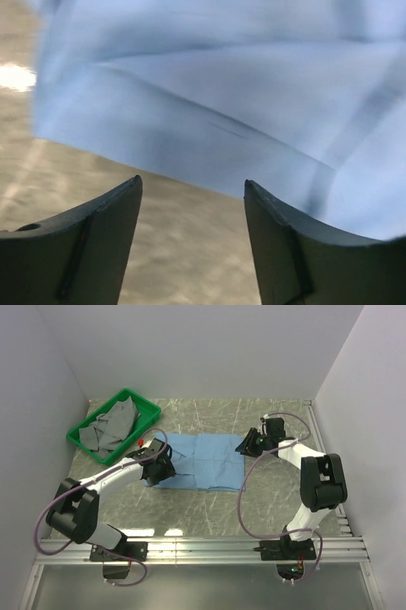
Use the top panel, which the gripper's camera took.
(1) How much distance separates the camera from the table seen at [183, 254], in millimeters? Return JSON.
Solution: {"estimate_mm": 232}
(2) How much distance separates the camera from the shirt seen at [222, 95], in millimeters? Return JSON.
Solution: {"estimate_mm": 170}
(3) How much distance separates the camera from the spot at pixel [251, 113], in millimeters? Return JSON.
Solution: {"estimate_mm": 181}
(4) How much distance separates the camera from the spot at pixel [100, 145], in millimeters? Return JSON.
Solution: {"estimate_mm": 167}
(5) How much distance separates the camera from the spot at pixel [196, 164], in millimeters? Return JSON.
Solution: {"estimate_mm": 190}
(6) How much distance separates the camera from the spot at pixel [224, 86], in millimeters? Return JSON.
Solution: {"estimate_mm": 167}
